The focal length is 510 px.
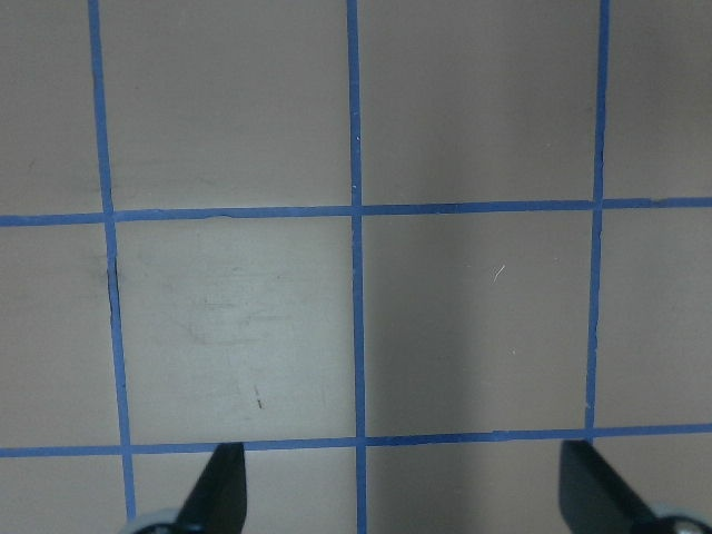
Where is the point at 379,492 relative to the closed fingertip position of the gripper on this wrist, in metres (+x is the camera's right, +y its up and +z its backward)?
(0.008, -0.180, -0.381)

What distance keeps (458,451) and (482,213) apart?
24.9 centimetres

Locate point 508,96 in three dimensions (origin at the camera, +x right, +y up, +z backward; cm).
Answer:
(14.3, 16.5, -49.8)

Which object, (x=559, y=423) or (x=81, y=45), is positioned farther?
(x=559, y=423)

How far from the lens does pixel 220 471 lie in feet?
0.418

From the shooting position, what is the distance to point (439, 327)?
0.523m

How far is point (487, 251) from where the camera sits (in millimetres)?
516

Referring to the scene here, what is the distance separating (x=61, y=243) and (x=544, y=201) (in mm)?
477

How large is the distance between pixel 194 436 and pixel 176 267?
0.175 meters

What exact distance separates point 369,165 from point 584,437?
362 millimetres

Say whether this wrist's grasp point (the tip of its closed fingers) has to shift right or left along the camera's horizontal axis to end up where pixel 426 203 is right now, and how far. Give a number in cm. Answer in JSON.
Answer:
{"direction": "right", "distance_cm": 5.3}

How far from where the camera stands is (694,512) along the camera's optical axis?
55.5cm

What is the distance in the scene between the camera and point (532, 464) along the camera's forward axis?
543 mm

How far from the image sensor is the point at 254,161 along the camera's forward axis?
1.636 feet

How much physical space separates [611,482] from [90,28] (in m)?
0.549

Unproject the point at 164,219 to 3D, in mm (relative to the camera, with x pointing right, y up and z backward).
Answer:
(-192, 45, -502)

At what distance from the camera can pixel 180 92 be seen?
19.25 inches

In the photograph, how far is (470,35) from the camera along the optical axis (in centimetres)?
49.1

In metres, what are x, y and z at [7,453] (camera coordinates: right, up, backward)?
(-0.361, -0.192, -0.523)

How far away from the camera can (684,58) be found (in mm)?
499

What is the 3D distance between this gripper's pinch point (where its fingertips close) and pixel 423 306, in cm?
36.4

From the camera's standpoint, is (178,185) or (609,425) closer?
(178,185)

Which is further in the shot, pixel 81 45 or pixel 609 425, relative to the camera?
pixel 609 425

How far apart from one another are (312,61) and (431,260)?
224 millimetres

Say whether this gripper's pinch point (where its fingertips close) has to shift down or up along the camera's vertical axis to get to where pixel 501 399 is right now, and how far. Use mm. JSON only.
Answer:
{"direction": "down", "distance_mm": 81}
